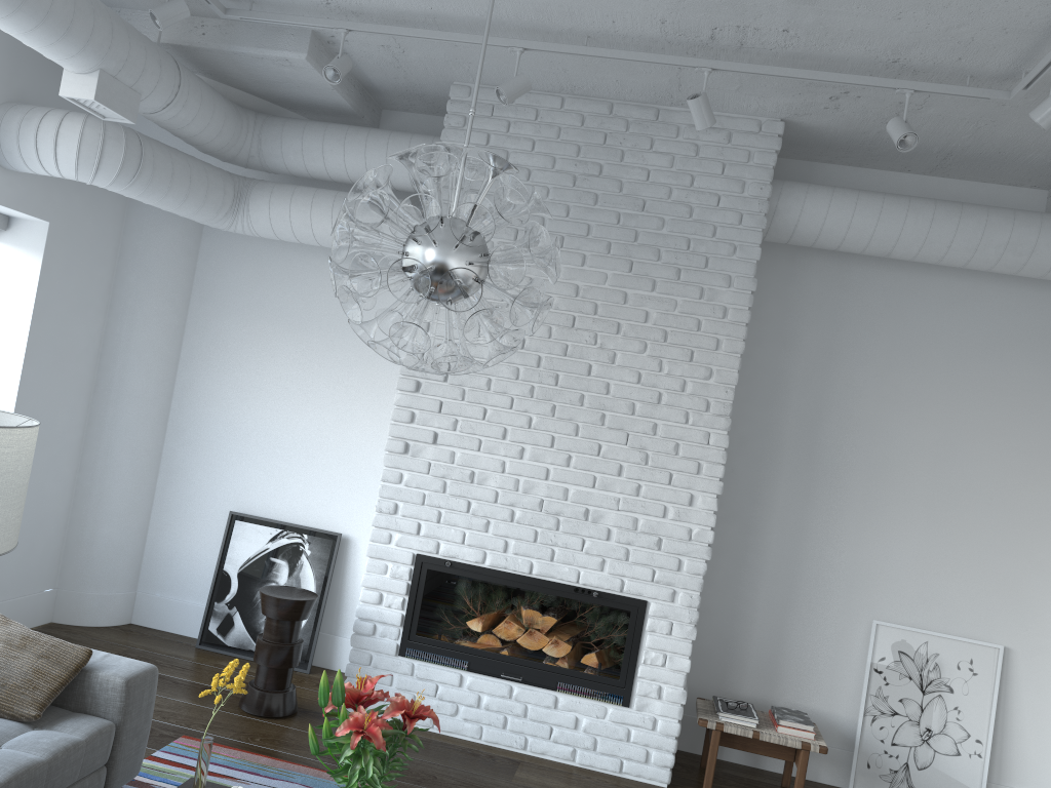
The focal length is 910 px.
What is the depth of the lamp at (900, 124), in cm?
359.3
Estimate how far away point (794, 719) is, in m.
4.44
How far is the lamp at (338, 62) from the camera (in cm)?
398.6
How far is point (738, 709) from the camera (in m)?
4.47
